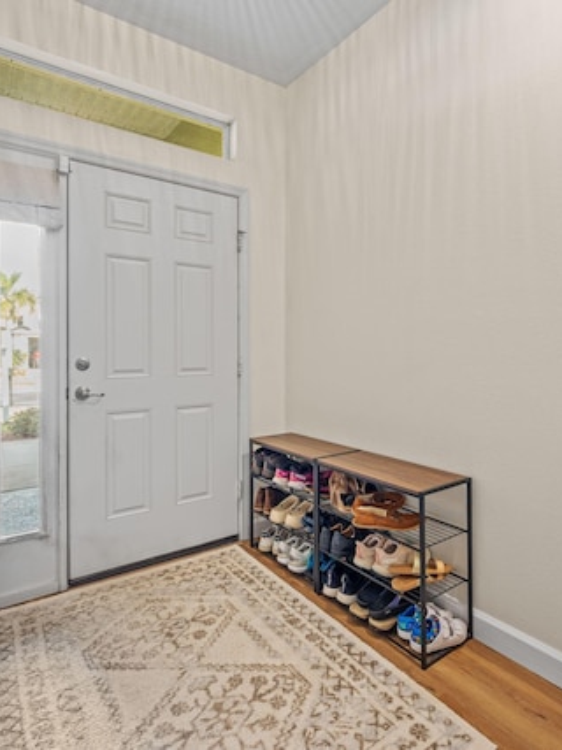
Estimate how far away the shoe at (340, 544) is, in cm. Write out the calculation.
Edges: (342, 523), (342, 560)
Real size across the line of sight ≈ 17.0 cm
Size in pixels = 560 - 523 = 37 px
Focal length ≈ 480 px
Depth = focal length · real size / size in pixels = 480 · 17.0 / 37 = 220.5 cm
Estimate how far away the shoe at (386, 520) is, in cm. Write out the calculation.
Edges: (352, 519), (420, 521)
Real size across the line of sight ≈ 28.3 cm
Size in pixels = √((420 - 352)² + (521 - 519)²) = 68 px
Depth = focal length · real size / size in pixels = 480 · 28.3 / 68 = 199.8 cm
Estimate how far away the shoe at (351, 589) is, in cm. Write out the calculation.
Edges: (355, 575), (342, 604)
Real size across the line of sight ≈ 14.6 cm
Size in pixels = √((355 - 342)² + (604 - 575)²) = 32 px
Depth = focal length · real size / size in pixels = 480 · 14.6 / 32 = 219.0 cm
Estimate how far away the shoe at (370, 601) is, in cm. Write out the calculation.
Edges: (380, 585), (358, 618)
Real size across the line of sight ≈ 16.8 cm
Size in pixels = √((380 - 358)² + (618 - 585)²) = 40 px
Depth = focal length · real size / size in pixels = 480 · 16.8 / 40 = 201.6 cm
